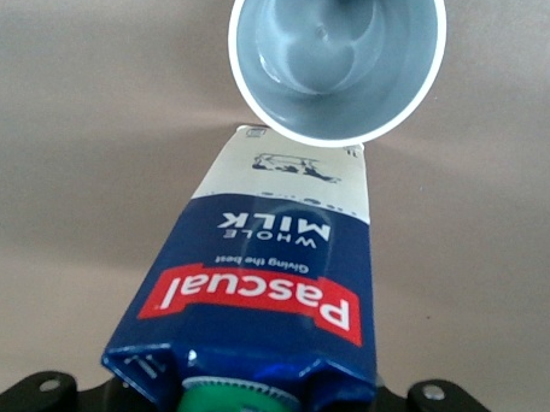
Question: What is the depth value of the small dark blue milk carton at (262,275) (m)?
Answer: About 0.124 m.

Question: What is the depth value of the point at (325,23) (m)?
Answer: About 0.251 m.

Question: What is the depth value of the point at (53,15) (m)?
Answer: About 0.258 m.

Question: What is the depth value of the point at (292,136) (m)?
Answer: About 0.183 m.

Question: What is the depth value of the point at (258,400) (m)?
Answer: About 0.103 m.

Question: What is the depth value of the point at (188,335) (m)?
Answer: About 0.109 m.

